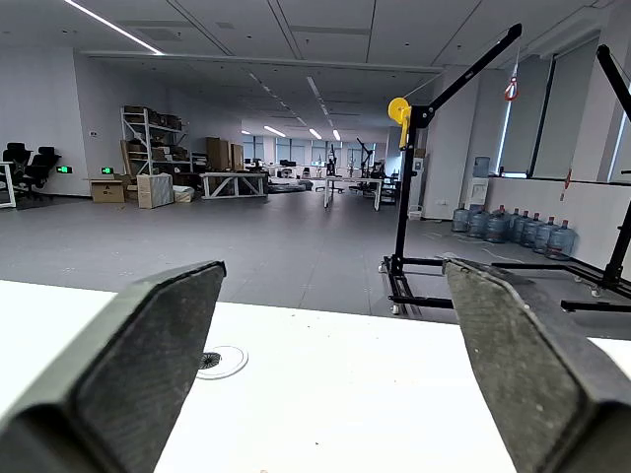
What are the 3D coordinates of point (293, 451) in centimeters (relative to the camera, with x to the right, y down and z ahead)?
(-2.2, 15.6, 23.2)

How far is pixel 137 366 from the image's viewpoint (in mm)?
60

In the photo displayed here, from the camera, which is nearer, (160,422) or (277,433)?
(160,422)

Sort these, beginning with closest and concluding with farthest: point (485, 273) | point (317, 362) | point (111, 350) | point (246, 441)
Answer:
point (111, 350) → point (485, 273) → point (246, 441) → point (317, 362)

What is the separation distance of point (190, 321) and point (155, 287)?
0.016 m

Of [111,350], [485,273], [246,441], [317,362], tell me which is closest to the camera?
[111,350]

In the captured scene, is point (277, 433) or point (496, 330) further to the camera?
point (277, 433)

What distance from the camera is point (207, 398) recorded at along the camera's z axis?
280 millimetres

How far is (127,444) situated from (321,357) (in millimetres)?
303

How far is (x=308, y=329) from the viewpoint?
15.67 inches

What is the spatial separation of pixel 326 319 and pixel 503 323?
364 mm

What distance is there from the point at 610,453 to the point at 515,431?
0.020m

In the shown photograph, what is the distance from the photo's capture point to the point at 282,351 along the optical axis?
13.85 inches

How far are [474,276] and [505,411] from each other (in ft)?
0.105

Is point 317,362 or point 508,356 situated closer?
point 508,356

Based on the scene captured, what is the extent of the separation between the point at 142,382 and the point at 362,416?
0.249 meters

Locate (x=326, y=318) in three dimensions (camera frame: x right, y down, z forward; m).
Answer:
(0.007, 0.096, 0.425)

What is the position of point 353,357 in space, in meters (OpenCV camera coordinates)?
(0.036, 0.123, 0.346)

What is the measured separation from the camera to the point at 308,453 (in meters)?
0.231

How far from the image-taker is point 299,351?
1.158ft

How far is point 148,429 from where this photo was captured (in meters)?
0.062

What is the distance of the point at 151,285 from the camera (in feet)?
0.223

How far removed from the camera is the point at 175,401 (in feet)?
0.233
